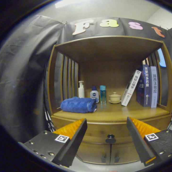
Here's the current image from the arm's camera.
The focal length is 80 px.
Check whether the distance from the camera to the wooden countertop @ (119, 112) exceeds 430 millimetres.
Nope.
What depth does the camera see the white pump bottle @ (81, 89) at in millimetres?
575 millimetres.
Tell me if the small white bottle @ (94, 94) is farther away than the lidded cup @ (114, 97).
Yep.
